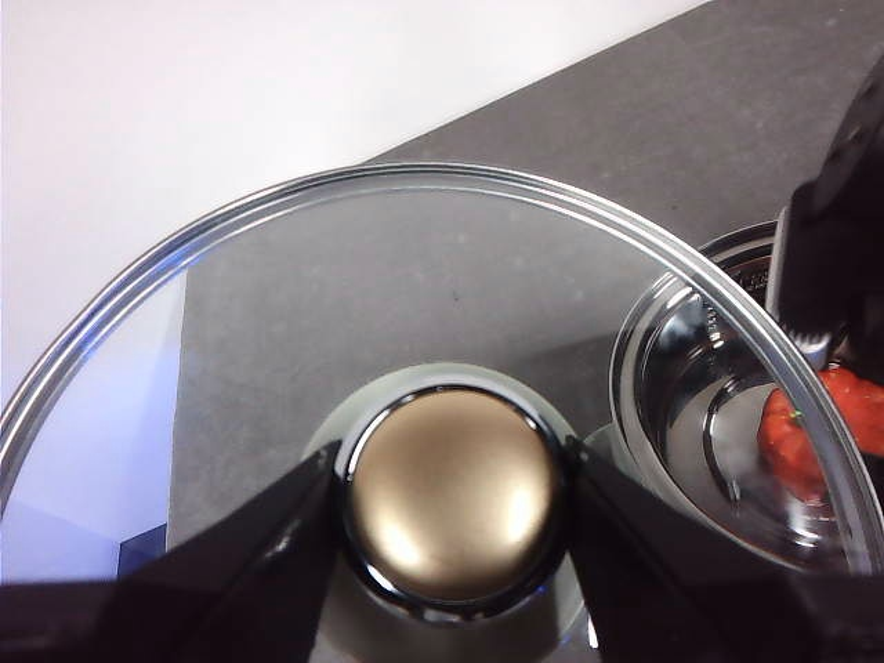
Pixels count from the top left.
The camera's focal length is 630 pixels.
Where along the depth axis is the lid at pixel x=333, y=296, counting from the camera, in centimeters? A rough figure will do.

approximately 74 cm

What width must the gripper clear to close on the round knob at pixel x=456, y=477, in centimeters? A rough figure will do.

approximately 4 cm

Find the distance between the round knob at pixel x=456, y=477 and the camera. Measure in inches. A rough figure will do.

approximately 4 in

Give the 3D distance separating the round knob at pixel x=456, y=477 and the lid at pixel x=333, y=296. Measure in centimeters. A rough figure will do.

approximately 65 cm

